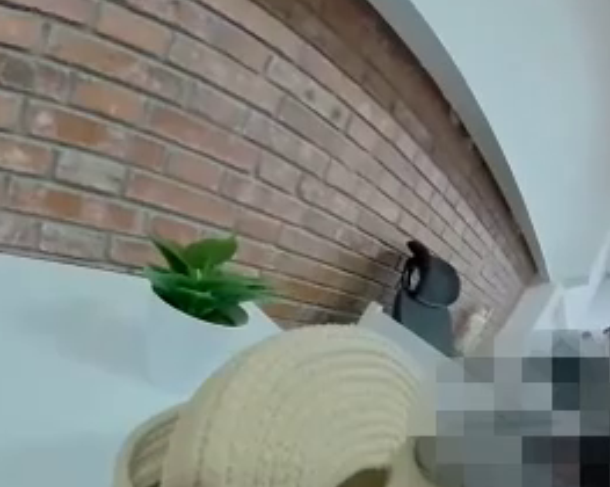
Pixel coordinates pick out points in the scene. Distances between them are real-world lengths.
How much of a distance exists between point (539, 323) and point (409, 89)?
2.344m

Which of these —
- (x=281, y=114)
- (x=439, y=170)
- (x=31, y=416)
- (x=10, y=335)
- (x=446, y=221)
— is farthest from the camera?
(x=446, y=221)

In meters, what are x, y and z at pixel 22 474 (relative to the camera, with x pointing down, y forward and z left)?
(0.148, 0.150, 0.188)

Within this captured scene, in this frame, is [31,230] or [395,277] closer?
[31,230]

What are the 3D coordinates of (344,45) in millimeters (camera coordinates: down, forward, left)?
(-433, 779, -98)

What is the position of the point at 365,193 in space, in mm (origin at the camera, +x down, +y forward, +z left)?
(-134, 982, -160)

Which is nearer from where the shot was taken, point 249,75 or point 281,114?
point 249,75

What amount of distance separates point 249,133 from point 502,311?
2335 millimetres

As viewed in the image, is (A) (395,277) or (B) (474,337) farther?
(B) (474,337)

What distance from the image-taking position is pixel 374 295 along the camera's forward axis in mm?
1197

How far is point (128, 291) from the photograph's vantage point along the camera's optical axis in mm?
521

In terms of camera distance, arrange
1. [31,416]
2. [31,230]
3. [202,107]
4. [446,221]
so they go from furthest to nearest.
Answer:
1. [446,221]
2. [202,107]
3. [31,230]
4. [31,416]

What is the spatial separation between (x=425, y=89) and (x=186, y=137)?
0.702 metres

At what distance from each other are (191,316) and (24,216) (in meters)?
0.382

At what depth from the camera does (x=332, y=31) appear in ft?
2.450

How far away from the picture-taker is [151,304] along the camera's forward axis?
0.309 metres

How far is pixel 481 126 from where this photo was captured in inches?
41.76

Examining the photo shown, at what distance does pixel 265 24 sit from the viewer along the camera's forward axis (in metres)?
0.648

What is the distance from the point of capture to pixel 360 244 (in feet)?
3.437

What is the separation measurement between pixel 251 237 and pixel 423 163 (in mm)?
618

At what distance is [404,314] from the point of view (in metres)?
0.931

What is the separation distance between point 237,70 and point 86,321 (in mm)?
513

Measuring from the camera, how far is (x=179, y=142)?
60.9cm
